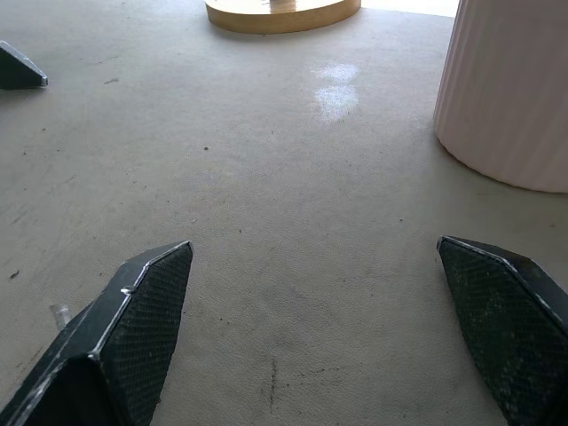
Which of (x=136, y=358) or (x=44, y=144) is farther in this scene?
(x=44, y=144)

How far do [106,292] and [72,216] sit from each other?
0.08 meters

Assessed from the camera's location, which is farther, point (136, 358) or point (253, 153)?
point (253, 153)

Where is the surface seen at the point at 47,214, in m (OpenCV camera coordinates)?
(-0.089, 0.001, 0.134)

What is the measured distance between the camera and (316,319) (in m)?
0.10

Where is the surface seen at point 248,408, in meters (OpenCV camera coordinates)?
(-0.007, 0.046, 0.081)

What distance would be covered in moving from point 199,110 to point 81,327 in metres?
0.14

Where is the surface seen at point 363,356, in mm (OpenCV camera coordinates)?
(21, 36, 87)

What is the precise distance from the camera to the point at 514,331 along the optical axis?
0.223ft

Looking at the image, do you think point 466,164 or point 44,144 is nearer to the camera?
point 466,164

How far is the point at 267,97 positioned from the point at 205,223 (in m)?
0.09

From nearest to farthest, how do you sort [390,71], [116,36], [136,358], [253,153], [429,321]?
[136,358]
[429,321]
[253,153]
[390,71]
[116,36]

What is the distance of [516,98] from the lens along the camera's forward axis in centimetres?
10.4

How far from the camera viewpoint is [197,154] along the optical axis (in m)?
0.15

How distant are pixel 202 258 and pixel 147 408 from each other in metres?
0.05

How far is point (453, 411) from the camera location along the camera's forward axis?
77 mm

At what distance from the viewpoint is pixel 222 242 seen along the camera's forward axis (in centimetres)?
11.8

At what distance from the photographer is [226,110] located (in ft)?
0.58

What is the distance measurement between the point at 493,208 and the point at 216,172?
0.336 ft

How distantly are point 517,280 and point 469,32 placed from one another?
0.269ft

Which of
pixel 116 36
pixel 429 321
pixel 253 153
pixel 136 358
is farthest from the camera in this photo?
pixel 116 36

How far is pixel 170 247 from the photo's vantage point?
0.09 metres

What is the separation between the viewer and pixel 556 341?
2.33 inches
